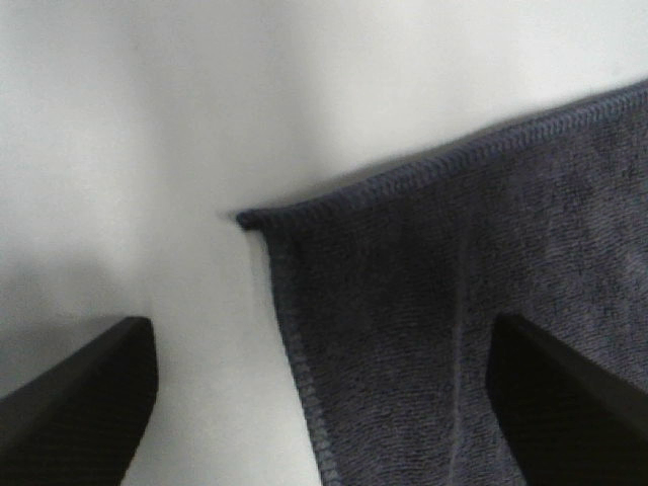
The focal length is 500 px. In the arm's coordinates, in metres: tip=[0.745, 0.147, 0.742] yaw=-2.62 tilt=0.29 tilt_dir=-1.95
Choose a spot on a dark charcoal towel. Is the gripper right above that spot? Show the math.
Dark charcoal towel: pixel (397, 267)
Going straight down, the gripper lands at: (310, 331)
Gap right in the image ≈ 0.025 m
Gap up in the image ≈ 0.017 m
Image right, in the arm's axes = (cos(yaw), sin(yaw)) = (cos(-2.62), sin(-2.62)) = (-0.867, -0.498)
Image up, in the arm's axes = (-sin(yaw), cos(yaw)) = (0.498, -0.867)
Move = gap right · image right + gap up · image up = 0.025 · (-0.867, -0.498) + 0.017 · (0.498, -0.867) = (-0.013, -0.027) m
Target = tip + move = (0.745, 0.147) + (-0.013, -0.027) = (0.732, 0.120) m
Length of the move = √((-0.013)² + (-0.027)²) = 0.030 m
Lined up (within 0.02 m)? 0.030 ≥ 0.02, so no
